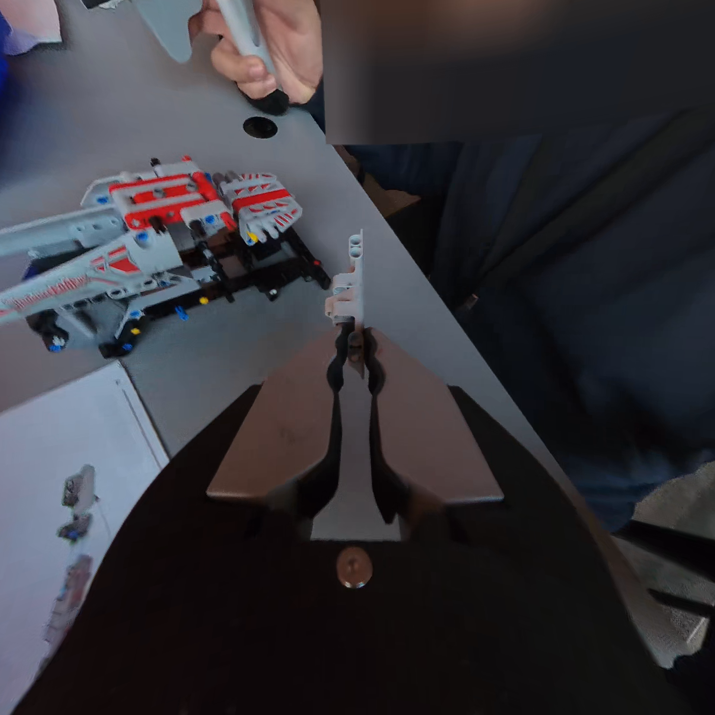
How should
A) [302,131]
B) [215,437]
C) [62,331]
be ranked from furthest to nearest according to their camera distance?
[302,131]
[62,331]
[215,437]

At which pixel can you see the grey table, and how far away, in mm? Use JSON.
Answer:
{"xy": [216, 367], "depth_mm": 215}

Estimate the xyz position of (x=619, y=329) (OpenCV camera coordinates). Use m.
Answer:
(0.196, -0.021, 0.224)

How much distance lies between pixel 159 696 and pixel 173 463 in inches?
1.66

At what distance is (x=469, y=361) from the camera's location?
252 mm

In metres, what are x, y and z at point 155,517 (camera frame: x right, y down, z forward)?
(-0.041, 0.032, 0.060)

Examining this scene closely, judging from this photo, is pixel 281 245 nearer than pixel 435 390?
No

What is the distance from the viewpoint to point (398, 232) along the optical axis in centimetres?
39.3

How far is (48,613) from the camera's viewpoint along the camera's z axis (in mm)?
148

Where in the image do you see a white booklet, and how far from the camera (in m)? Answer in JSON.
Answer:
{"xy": [65, 464], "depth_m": 0.177}

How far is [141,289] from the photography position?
0.169 metres

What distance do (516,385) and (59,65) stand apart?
1.848 ft

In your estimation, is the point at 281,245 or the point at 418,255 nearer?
the point at 281,245

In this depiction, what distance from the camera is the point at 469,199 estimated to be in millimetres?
290

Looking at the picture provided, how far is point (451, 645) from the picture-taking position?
42 millimetres

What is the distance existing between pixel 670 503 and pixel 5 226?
5.604 ft

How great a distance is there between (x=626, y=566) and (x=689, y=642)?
1273 mm

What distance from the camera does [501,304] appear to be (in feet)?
0.941

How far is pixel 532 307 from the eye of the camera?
0.877 ft
